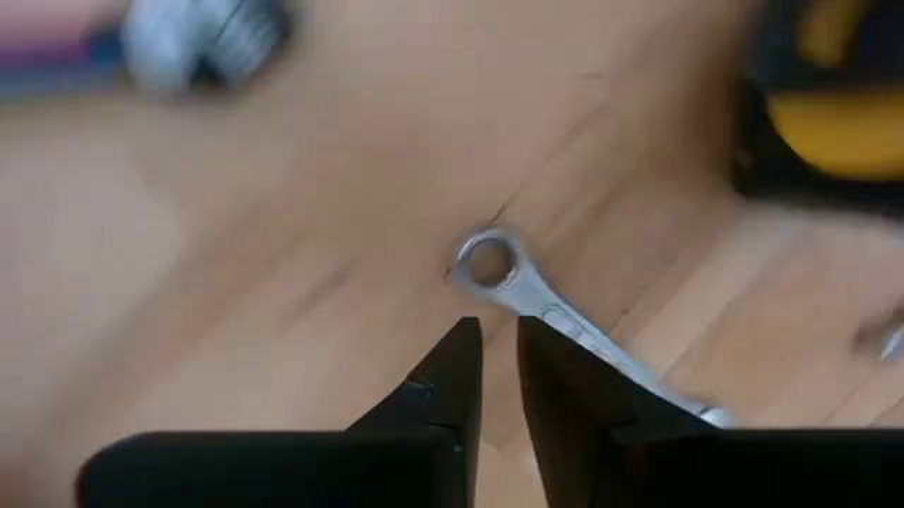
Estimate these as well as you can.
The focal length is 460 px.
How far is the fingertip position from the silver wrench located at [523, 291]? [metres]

0.020 m.

